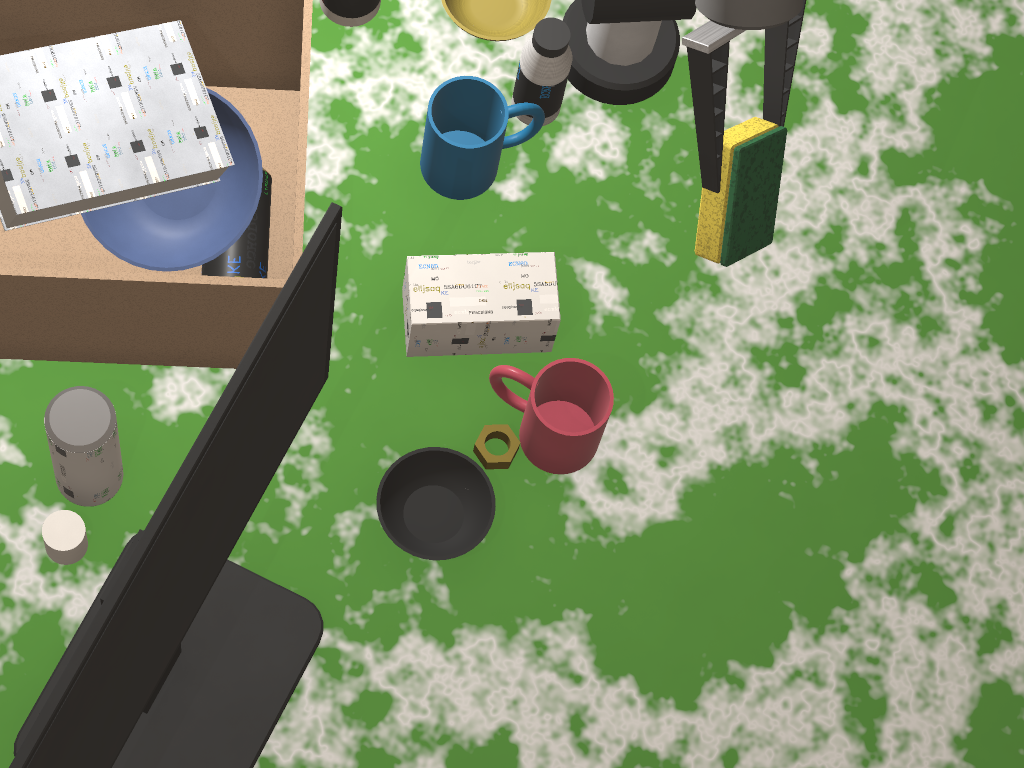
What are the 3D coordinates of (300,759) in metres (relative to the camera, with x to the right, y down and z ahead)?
(-0.162, 0.288, 1.993)

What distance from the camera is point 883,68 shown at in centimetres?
226.2

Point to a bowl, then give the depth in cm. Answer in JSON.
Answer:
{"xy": [435, 503], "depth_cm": 207.4}

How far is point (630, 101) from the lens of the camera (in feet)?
7.270

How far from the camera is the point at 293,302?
170.5 cm

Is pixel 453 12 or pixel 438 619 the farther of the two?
pixel 453 12

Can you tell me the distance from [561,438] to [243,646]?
0.294 metres

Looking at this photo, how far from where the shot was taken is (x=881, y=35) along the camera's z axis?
2.274 meters

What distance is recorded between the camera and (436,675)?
2.027m

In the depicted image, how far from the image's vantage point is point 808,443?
2.128m

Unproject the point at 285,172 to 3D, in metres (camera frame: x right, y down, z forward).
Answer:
(-0.189, -0.176, 2.168)

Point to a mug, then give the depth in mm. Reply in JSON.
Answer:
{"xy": [559, 412], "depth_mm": 2112}

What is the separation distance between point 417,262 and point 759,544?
1.168ft

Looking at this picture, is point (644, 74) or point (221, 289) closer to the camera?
point (221, 289)

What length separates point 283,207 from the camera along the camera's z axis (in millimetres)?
2156

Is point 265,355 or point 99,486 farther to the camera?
point 99,486

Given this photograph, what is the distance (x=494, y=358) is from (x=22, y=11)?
47.0 cm

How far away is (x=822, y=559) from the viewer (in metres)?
2.092

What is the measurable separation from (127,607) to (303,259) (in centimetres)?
25.3
